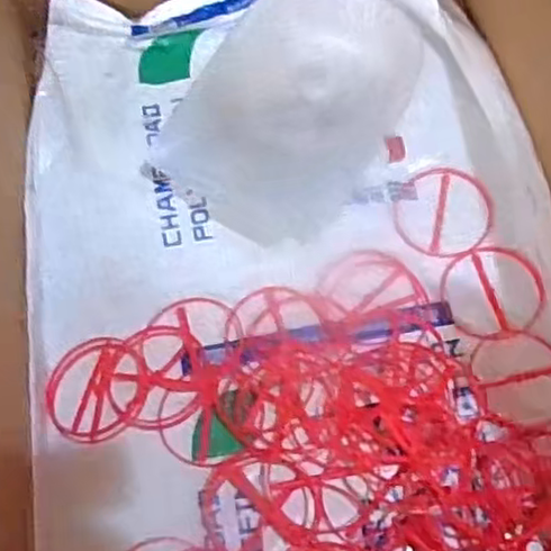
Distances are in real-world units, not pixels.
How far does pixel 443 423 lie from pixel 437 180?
20.8 centimetres

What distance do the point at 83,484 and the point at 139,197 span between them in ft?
0.772

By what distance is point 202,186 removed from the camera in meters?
0.654

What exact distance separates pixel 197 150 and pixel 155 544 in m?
0.320

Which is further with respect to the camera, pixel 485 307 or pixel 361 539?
pixel 485 307

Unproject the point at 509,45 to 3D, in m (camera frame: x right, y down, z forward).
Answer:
(0.190, -0.184, 0.628)

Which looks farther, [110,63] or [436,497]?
[110,63]

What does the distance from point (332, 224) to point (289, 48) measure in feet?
0.500

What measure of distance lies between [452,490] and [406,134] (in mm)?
298

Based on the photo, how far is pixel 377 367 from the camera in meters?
0.599

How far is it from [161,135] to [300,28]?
14.8cm

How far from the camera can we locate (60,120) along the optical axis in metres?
0.648

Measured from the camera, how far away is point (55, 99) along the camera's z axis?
2.138 feet

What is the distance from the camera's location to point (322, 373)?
60.2 cm

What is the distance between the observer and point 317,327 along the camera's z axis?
24.44 inches

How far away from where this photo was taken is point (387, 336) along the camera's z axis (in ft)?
2.005

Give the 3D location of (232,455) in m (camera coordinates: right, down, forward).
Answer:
(-0.033, 0.138, 0.580)

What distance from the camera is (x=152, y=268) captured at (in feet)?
2.086

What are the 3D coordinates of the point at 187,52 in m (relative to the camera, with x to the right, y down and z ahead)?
(-0.075, -0.189, 0.679)

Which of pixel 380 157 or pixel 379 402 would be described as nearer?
pixel 379 402

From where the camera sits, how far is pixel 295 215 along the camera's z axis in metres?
0.656
